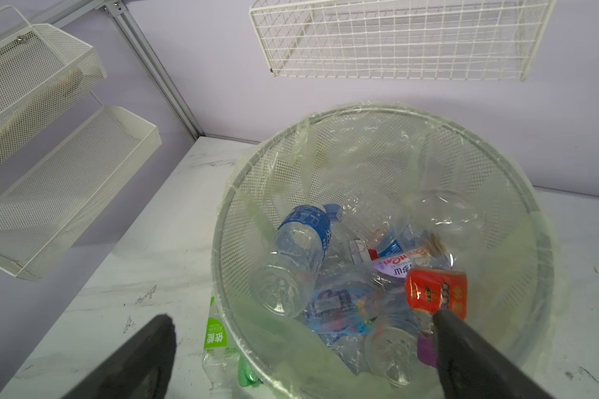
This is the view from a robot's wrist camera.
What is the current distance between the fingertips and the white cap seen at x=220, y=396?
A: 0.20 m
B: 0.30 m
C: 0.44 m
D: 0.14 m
C
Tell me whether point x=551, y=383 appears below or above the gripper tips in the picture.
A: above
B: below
B
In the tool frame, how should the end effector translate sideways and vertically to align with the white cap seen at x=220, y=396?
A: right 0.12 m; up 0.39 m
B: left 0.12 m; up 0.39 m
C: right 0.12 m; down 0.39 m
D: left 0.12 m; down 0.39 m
D
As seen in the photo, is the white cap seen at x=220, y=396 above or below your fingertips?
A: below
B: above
A
